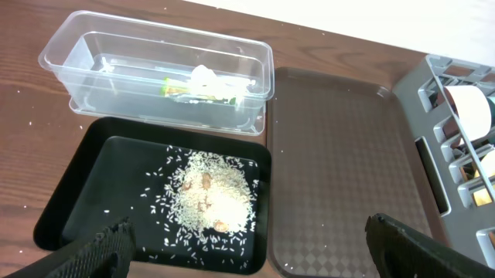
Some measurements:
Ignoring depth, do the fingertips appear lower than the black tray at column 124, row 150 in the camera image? yes
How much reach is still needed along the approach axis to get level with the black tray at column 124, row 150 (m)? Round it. 0.27 meters
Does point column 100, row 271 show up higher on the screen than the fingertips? no
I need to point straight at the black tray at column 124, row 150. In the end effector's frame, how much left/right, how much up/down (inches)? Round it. 8 inches left, 4 inches down
